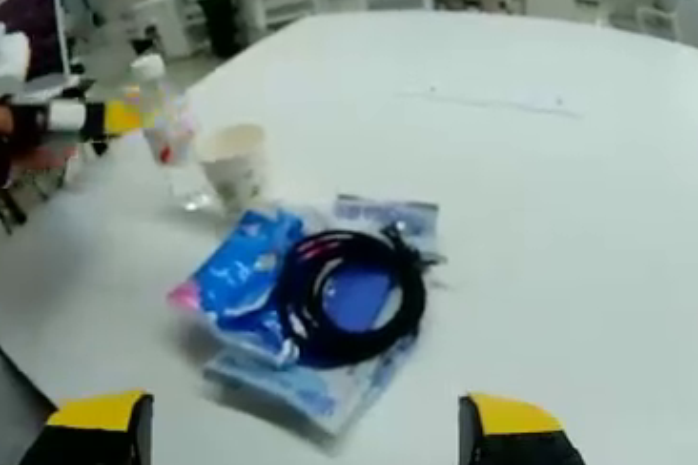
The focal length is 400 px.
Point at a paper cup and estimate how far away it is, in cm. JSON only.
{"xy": [241, 183], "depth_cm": 38.5}
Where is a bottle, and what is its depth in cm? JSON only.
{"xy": [168, 126], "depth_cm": 39.3}
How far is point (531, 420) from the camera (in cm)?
8.1
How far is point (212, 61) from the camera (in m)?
3.363
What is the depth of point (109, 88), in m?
3.553
